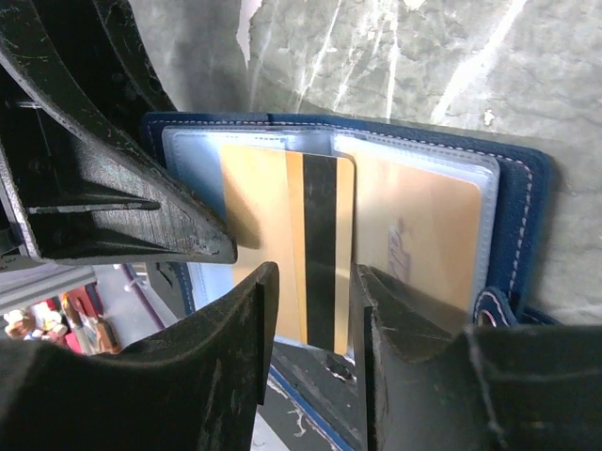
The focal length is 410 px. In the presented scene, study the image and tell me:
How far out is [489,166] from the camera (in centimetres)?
10.0

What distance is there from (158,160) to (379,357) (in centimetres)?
13.0

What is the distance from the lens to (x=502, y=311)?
10.6 cm

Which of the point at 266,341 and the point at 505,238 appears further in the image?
the point at 266,341

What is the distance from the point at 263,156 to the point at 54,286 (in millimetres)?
662

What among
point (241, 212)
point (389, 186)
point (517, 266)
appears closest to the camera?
point (517, 266)

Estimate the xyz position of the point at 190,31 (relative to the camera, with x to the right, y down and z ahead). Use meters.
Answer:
(-0.055, -0.096, 0.205)

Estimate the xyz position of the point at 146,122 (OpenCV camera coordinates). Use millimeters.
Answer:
(-63, -42, 170)

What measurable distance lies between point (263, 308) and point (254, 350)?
1.6cm

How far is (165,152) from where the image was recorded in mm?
171

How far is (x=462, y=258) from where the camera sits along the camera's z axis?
114mm

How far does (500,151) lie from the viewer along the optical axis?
9.7cm

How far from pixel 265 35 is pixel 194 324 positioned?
0.117m

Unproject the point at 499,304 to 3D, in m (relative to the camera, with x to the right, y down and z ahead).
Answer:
(0.054, 0.022, 0.107)

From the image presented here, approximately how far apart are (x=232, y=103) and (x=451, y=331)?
13.9 centimetres

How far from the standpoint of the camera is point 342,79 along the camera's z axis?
0.135 metres

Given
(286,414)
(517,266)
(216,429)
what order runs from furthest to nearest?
(286,414), (517,266), (216,429)

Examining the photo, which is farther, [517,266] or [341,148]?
[341,148]

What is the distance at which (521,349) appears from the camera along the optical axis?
33 mm

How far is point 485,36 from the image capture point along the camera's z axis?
94mm

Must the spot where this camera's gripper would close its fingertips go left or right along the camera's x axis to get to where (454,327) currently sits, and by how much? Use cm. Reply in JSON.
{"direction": "right", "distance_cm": 4.3}

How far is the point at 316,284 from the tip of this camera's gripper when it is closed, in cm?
1.3

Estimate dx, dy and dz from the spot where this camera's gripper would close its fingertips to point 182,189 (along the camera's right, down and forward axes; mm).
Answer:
(-50, -32, 10)

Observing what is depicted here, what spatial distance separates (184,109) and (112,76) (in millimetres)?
64

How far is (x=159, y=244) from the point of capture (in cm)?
16.9

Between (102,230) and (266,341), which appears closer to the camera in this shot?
(266,341)

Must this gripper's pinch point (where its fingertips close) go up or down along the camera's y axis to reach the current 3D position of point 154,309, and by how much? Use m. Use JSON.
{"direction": "down", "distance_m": 0.070}
